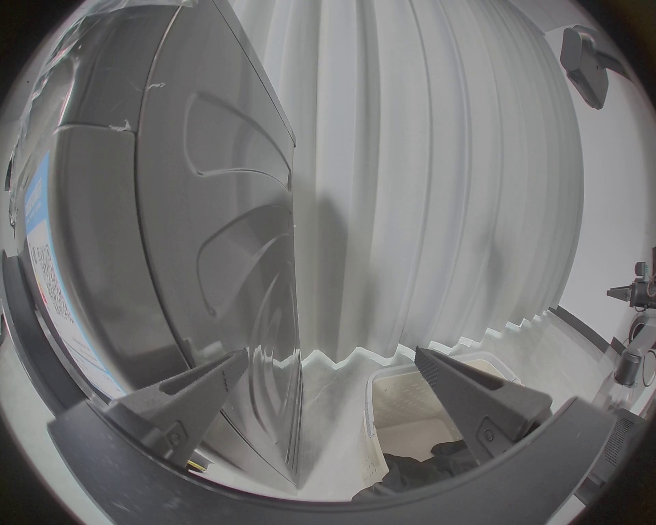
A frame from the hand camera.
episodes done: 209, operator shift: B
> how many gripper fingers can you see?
Two
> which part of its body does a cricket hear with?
A cricket hears with ears on its front legs.
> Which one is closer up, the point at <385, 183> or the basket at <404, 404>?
The basket at <404, 404>.
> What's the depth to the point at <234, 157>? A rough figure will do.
11 centimetres.
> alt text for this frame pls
Fisheye view past two dark gripper fingers, with a grey metal appliance on the left and a pale pleated curtain behind.
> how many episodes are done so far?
209 episodes
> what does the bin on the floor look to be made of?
Light-coloured plastic
